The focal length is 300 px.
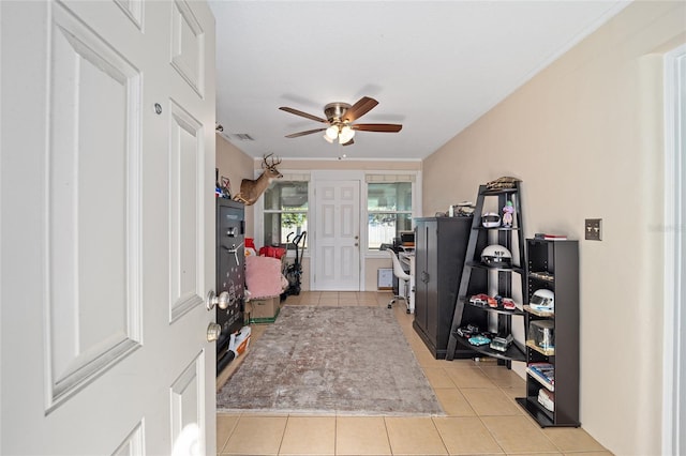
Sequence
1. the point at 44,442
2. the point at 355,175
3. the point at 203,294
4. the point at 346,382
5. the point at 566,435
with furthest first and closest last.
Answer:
the point at 355,175 → the point at 346,382 → the point at 566,435 → the point at 203,294 → the point at 44,442

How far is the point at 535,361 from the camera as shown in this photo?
2066 millimetres

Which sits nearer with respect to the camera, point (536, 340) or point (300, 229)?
point (536, 340)

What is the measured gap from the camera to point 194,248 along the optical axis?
3.04ft

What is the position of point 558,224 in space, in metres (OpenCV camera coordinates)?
(1.49, -0.03, 2.04)

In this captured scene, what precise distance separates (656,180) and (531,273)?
34.1 inches

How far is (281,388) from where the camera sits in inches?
90.6

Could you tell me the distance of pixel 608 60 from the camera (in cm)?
169

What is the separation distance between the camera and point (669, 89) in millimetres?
1450

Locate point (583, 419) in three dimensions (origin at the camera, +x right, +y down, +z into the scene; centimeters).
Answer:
(150, 119, 185)

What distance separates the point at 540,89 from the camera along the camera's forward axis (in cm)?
223

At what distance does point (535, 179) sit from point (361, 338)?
2288 mm

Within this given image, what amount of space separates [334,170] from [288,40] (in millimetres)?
3632

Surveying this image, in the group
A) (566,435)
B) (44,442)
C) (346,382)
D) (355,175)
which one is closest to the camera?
(44,442)

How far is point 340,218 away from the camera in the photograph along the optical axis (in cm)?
559

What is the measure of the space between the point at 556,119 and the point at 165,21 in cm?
234

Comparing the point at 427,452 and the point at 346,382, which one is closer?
the point at 427,452

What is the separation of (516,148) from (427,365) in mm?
2070

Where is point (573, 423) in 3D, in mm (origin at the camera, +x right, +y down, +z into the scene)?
(1454, 1232, 1867)

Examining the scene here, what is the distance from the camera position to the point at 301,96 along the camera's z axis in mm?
2750

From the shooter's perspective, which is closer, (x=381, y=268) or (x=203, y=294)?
(x=203, y=294)

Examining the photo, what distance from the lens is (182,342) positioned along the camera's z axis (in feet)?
2.75

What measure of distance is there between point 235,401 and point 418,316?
7.02ft
